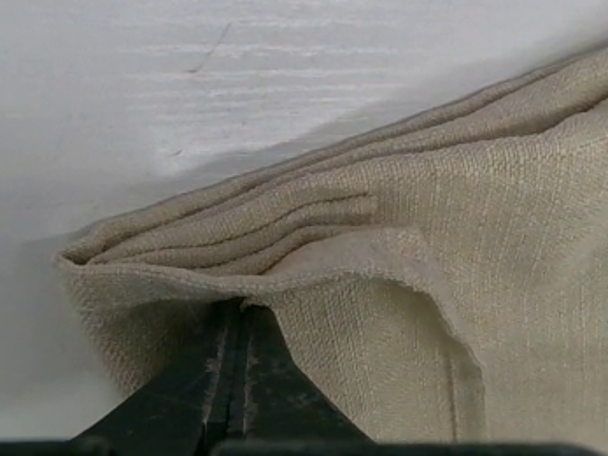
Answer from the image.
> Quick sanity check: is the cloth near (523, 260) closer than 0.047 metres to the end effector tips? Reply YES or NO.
NO
